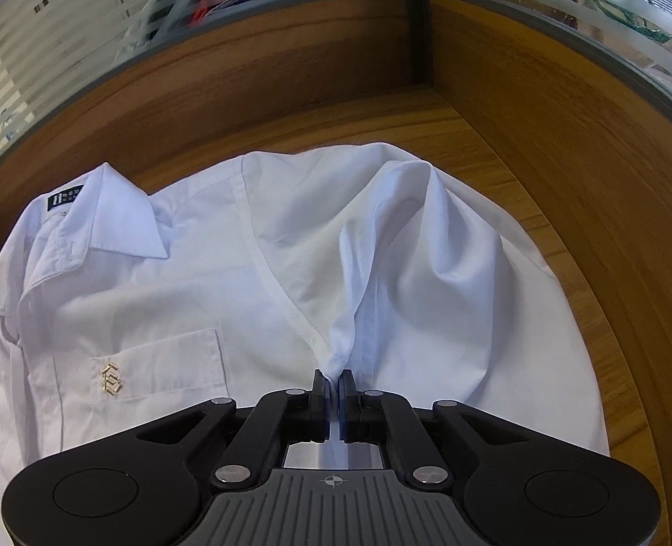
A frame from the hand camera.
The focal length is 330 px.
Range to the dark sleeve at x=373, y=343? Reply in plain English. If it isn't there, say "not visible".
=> not visible
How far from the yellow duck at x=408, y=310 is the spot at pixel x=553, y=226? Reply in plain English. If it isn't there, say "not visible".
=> not visible
How far does the camera sit from the wooden table at x=481, y=131? Reply in plain English. If it isn't there, say "not visible".
=> I'd estimate 29.2 cm.
